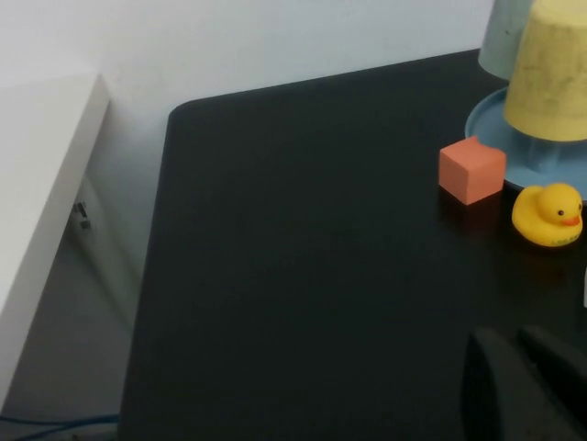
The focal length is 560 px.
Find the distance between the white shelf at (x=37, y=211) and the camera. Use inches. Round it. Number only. 18
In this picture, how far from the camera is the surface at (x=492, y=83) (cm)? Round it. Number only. 60
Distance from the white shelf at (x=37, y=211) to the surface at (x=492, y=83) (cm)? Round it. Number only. 47
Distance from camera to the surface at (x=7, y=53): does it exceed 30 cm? Yes.
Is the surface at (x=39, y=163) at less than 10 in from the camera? No.
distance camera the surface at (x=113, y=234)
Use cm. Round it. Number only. 74
